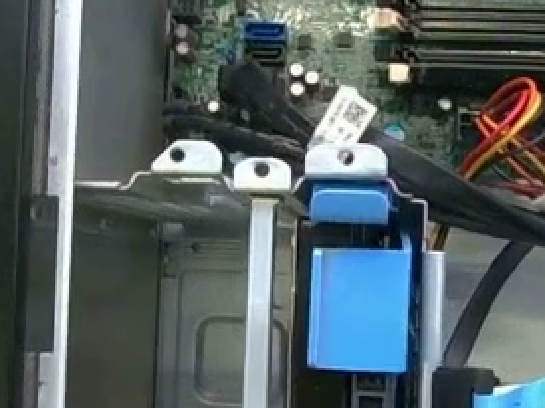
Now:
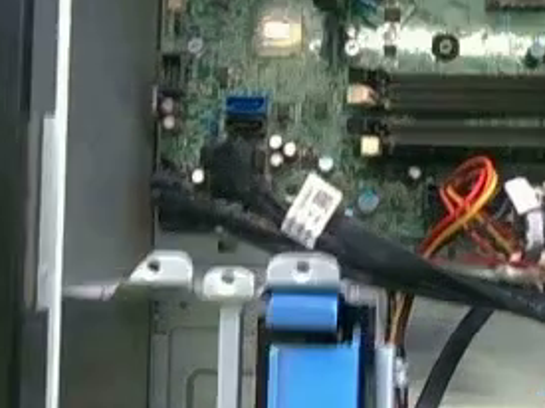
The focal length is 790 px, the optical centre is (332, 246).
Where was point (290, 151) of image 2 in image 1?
[312, 80]
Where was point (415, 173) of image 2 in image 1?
[445, 104]
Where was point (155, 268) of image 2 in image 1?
[179, 157]
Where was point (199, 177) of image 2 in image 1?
[214, 107]
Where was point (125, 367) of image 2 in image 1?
[134, 307]
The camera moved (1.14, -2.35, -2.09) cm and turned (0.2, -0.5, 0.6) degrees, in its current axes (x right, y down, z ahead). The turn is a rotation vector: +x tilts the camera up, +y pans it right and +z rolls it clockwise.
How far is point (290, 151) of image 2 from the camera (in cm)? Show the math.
Same point in image 1: (312, 80)
Lens distortion: small
Corrected for the turn = (312, 80) rotated by (-0.2, 0.5, -0.6) degrees = (317, 83)
Disparity in y = 83 - 151 = -68 px
Pixels from centre = 83 - 246 = -163 px
Depth = (focal length * move down - pixels from centre * move ahead) / disparity = (790 * (-2.35) - (-163) * (-2.09)) / (-68) = (-1856.5 - 340.67) / (-68) = -2197.17 / (-68) = 32.3 cm
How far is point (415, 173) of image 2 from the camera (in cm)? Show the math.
Same point in image 1: (445, 104)
Lens distortion: small
Corrected for the turn = (445, 104) rotated by (-0.2, 0.5, -0.6) degrees = (450, 105)
Disparity in y = 105 - 173 = -68 px
Pixels from centre = 105 - 246 = -141 px
Depth = (focal length * move down - pixels from centre * move ahead) / disparity = (790 * (-2.35) - (-141) * (-2.09)) / (-68) = (-1856.5 - 294.69) / (-68) = -2151.19 / (-68) = 31.6 cm
